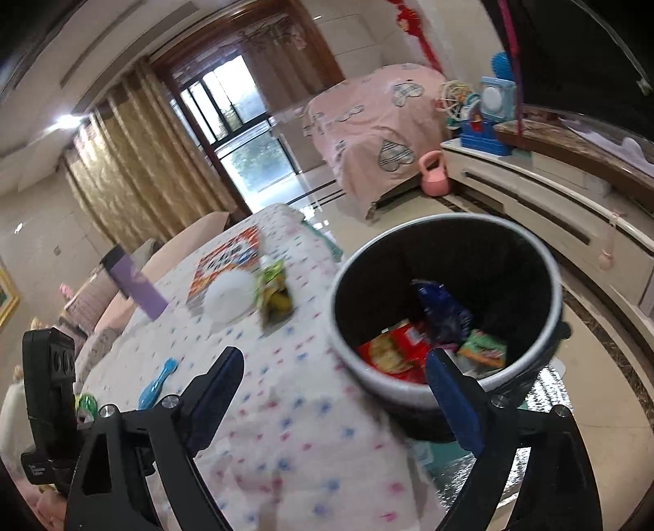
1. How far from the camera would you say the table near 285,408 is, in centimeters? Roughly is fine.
about 20 centimeters
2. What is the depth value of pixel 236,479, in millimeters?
about 152 millimeters
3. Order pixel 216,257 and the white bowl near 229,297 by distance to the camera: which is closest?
the white bowl near 229,297
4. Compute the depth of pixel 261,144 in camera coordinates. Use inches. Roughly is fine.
about 124 inches
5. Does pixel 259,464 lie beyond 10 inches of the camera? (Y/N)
N
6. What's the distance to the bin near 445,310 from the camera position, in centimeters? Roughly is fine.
about 25 centimeters
